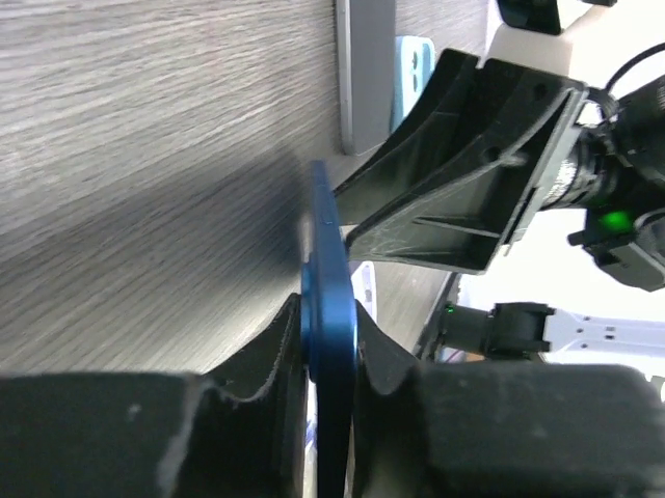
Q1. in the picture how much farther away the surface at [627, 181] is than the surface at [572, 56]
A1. 6.1 cm.

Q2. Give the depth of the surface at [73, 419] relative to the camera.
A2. It's 3.2 cm away.

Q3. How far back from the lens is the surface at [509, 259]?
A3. 82.0 cm, roughly.

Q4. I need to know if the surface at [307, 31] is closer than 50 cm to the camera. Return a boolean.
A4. True

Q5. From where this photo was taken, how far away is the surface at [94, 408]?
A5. That's 3.2 cm.

